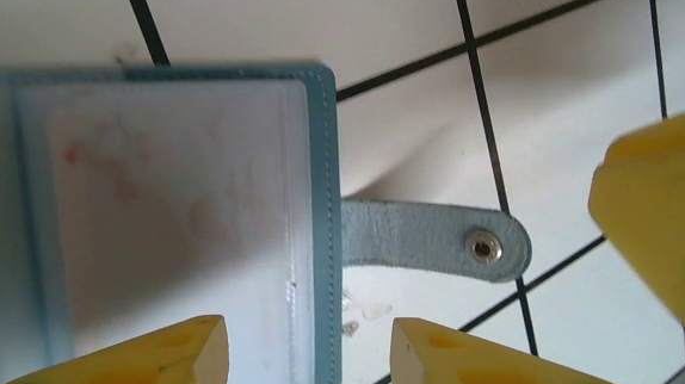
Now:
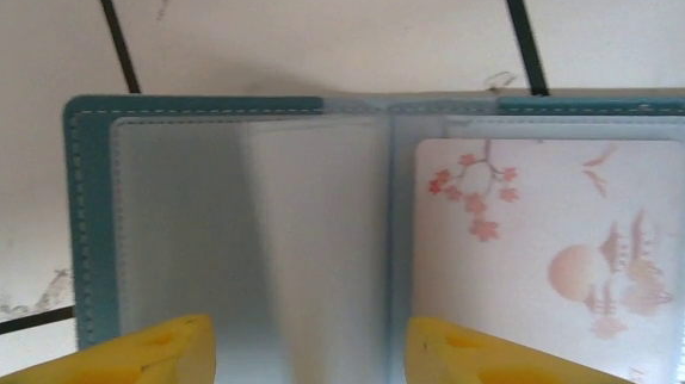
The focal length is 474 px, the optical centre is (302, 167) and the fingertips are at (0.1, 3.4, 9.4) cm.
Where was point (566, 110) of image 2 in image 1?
[182, 77]
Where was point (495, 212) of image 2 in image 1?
[133, 174]
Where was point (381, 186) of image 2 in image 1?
[12, 160]
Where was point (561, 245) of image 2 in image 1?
[193, 197]
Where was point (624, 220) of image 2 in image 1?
[239, 167]
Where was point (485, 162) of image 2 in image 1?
[118, 128]
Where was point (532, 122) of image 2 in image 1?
[155, 88]
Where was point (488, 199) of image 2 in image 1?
[125, 163]
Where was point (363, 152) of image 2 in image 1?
out of view
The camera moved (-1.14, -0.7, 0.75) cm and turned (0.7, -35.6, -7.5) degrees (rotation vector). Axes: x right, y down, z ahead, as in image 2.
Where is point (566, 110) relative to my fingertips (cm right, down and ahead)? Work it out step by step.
In image 1: (182, 77)
Lens distortion: small
With the camera's turn undone = (182, 77) rotated by (-0.7, 35.6, 7.5) degrees = (500, 84)
Parallax in x = 500 - 566 = -66 px
Pixels from centre = 500 - 302 = 198 px
Depth = (focal length · move right - pixels from centre · move ahead) / parallax = (474 · (-1.14) - 198 · 0.75) / (-66) = (-540.36 - 148.5) / (-66) = -688.86 / (-66) = 10.4 cm
Right of the camera = (x - centre x) · depth / focal length = (566 - 302) · 10.4 / 474 = 5.8 cm
Down from the camera = (y - centre y) · depth / focal length = (110 - 167) · 10.4 / 474 = -1.3 cm
Offset = (right, down, depth) - fingertips = (5.8, -1.3, 10.4) - (0.1, 3.4, 9.4) = (5.7, -4.7, 1.0) cm
Is that point where the fingertips would close? no
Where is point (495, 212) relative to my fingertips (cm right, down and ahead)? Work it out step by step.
In image 1: (133, 174)
Lens distortion: small
With the camera's turn undone = (133, 174) rotated by (-0.7, 35.6, 7.5) degrees = (437, 178)
Parallax in x = 437 - 495 = -58 px
Pixels from centre = 437 - 302 = 135 px
Depth = (focal length · move right - pixels from centre · move ahead) / parallax = (474 · (-1.14) - 135 · 0.75) / (-58) = (-540.36 - 101.25) / (-58) = -641.61 / (-58) = 11.1 cm
Right of the camera = (x - centre x) · depth / focal length = (495 - 302) · 11.1 / 474 = 4.5 cm
Down from the camera = (y - centre y) · depth / focal length = (212 - 167) · 11.1 / 474 = 1.1 cm
Offset = (right, down, depth) - fingertips = (4.5, 1.1, 11.1) - (0.1, 3.4, 9.4) = (4.4, -2.3, 1.7) cm
Is that point where the fingertips would close? no
